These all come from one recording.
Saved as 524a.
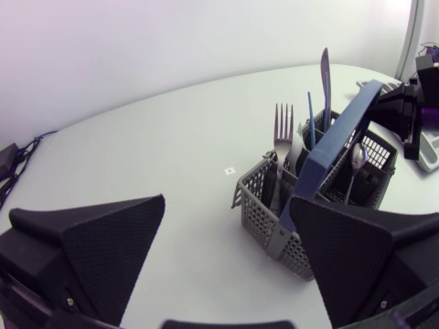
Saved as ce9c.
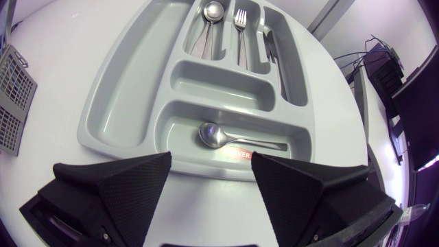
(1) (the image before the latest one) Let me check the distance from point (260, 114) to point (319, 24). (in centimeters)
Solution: 51.9
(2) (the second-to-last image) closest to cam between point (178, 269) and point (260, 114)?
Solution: point (178, 269)
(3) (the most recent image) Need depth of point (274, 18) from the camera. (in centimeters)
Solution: 29.8
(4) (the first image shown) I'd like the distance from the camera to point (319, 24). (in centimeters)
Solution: 60.5
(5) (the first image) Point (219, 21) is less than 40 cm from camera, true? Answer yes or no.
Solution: no
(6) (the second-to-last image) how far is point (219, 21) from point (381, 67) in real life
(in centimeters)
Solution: 106.6
